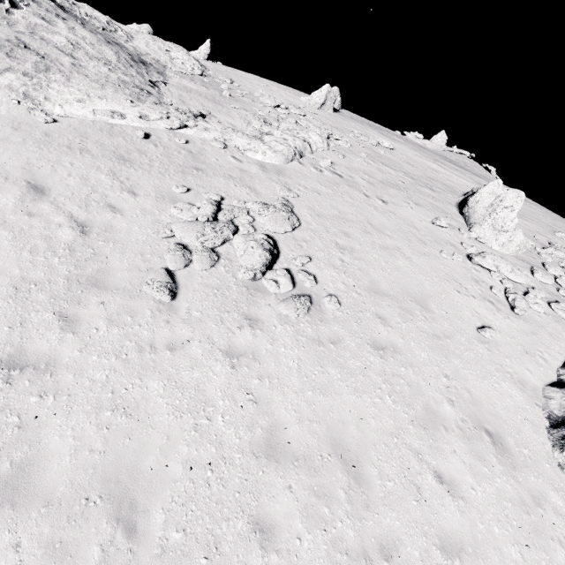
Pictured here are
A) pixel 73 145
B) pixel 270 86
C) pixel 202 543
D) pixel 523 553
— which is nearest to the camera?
pixel 202 543

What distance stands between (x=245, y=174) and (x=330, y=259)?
20.0 ft

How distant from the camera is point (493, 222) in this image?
14.4 metres

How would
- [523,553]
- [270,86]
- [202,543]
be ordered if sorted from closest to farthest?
1. [202,543]
2. [523,553]
3. [270,86]

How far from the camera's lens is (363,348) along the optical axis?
805 centimetres

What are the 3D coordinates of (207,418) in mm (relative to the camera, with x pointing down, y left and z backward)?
(2788, 1553, -5812)

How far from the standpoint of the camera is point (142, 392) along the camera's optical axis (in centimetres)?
579

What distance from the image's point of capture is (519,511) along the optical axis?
248 inches

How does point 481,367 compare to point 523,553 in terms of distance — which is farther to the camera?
point 481,367

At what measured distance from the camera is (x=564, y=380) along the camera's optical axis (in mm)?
9133

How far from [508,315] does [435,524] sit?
8.56m

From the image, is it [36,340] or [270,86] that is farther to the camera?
[270,86]

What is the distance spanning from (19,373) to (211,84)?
25.9 m

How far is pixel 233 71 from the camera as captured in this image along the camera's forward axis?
33.7m

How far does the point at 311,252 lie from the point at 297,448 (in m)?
6.36

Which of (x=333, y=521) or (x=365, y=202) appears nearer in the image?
(x=333, y=521)

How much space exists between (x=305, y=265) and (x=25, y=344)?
294 inches

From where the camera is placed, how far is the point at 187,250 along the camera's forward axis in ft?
28.6

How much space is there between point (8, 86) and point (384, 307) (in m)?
16.7

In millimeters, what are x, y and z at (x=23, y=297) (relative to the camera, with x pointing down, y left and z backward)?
(350, 5865, -6395)

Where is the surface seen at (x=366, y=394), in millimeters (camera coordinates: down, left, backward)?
(2820, -2129, -7133)

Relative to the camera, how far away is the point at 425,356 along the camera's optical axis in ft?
27.8

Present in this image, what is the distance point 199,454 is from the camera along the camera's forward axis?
539cm
